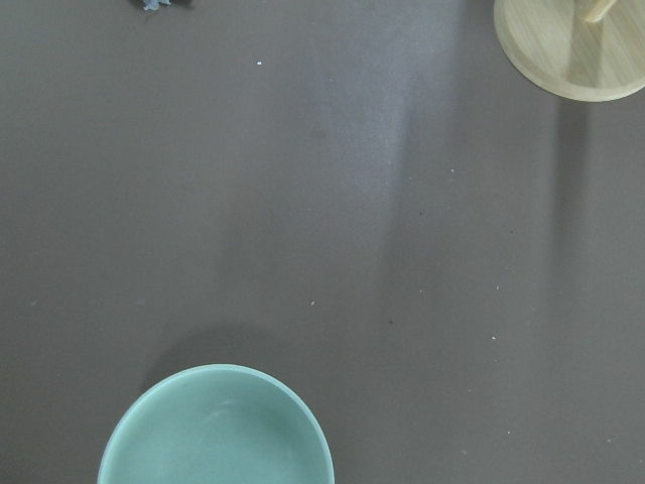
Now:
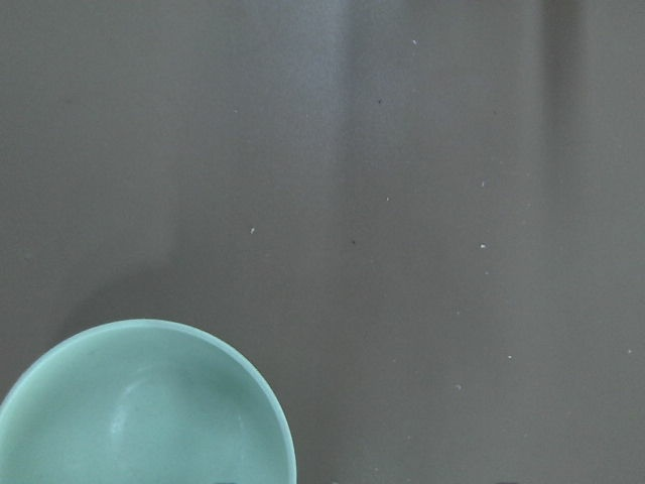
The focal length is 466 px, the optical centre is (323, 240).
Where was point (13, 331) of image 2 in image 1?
[118, 360]
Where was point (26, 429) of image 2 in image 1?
[132, 439]
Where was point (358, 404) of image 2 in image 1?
[381, 456]
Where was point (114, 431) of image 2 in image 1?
[187, 451]
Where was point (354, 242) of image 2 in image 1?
[390, 322]
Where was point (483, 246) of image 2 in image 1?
[493, 338]
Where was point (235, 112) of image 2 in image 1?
[309, 210]
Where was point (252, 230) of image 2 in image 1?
[312, 303]
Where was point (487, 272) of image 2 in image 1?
[495, 359]
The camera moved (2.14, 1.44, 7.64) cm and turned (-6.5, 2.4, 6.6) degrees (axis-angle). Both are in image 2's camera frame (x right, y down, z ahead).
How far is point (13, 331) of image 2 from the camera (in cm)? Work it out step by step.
In image 1: (118, 360)
Lens distortion: small
With the camera's turn undone = (118, 360) rotated by (6.5, -2.4, -6.6) degrees = (112, 330)
Shift in x = 112 - 13 = 99 px
Pixels from centre = 112 - 323 = -211 px
Depth = (focal length * move right - pixels from centre * move ahead) / shift = (466 * 2.14 - (-211) * 7.64) / 99 = (997.24 - (-1612.04)) / 99 = 2609.28 / 99 = 26.4 cm
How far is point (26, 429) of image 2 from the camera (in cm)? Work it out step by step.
In image 1: (132, 439)
Lens distortion: small
With the camera's turn undone = (132, 439) rotated by (6.5, -2.4, -6.6) degrees = (138, 403)
Shift in x = 138 - 26 = 112 px
Pixels from centre = 138 - 323 = -185 px
Depth = (focal length * move right - pixels from centre * move ahead) / shift = (466 * 2.14 - (-185) * 7.64) / 112 = (997.24 - (-1413.4)) / 112 = 2410.64 / 112 = 21.5 cm
